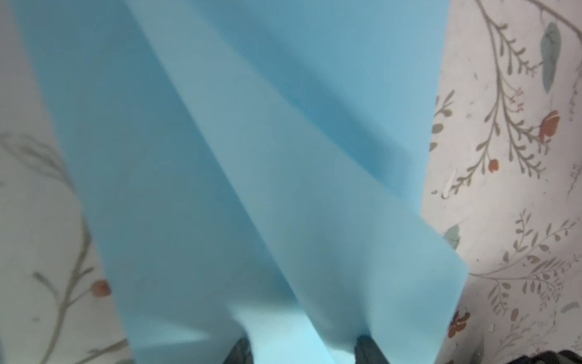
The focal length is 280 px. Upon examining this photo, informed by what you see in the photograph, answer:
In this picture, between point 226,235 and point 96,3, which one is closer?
point 96,3

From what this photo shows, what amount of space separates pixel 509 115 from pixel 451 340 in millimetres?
106

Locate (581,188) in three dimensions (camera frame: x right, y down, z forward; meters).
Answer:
(0.146, 0.003, 0.131)

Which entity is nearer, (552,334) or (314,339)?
(314,339)

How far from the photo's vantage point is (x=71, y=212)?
0.07 m

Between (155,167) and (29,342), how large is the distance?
0.05m

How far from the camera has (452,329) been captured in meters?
0.13

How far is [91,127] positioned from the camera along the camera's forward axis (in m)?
0.06

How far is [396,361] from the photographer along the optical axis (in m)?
0.11

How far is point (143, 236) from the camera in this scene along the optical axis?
74 mm

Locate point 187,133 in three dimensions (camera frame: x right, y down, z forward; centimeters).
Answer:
(-2.5, -1.1, 7.0)

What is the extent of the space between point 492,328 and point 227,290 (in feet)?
0.50

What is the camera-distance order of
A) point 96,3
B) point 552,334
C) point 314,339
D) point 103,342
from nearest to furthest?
point 96,3 → point 103,342 → point 314,339 → point 552,334

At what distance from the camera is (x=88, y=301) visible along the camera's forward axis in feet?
0.24

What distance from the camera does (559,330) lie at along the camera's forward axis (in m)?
0.17

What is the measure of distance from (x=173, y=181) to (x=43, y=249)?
1.27 inches

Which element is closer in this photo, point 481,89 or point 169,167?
point 169,167

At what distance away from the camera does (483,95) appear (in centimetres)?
9.4

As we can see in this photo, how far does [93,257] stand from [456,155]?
0.12 metres

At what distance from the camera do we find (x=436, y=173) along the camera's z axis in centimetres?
9.8

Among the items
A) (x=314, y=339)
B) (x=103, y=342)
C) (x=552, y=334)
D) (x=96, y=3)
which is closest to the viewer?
(x=96, y=3)

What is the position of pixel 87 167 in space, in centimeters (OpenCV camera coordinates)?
(-4.5, -0.3, 6.6)

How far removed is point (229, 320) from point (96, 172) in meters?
0.06
